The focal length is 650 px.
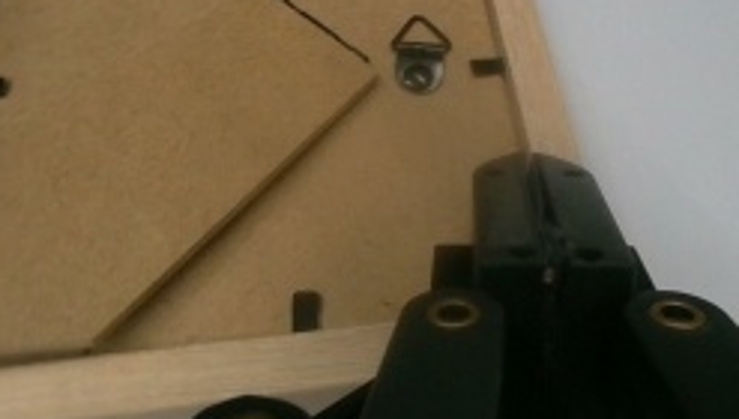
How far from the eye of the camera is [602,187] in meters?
0.146

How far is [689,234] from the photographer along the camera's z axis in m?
0.140

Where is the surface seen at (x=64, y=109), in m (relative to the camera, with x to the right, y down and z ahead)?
(-0.044, -0.015, 0.102)

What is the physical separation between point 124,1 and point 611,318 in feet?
0.389

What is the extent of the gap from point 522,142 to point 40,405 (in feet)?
0.268

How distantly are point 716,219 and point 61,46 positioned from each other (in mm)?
139

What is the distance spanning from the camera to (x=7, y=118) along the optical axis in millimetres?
105

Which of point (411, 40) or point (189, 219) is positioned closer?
point (189, 219)

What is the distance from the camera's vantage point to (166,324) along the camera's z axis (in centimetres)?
9.2

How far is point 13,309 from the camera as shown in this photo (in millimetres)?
106

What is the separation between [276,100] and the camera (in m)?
0.103

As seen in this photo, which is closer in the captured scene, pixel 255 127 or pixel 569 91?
pixel 255 127

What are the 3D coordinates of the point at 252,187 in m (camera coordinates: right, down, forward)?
(-0.019, -0.004, 0.113)

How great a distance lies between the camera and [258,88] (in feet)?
0.342

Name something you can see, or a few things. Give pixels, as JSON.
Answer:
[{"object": "small metal hanger", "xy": [420, 55]}]

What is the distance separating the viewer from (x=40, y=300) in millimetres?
106

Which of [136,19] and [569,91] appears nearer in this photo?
[136,19]

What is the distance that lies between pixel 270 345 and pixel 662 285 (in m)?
0.089
